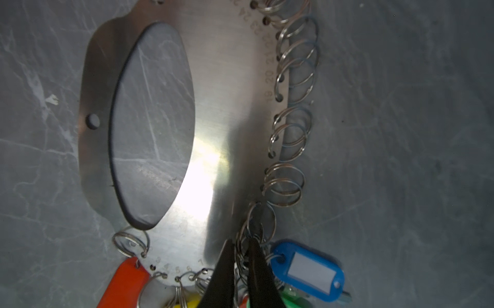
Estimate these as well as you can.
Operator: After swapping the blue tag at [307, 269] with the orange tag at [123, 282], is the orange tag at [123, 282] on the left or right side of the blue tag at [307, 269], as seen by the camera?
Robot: right
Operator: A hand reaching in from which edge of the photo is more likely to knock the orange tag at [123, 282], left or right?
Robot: left
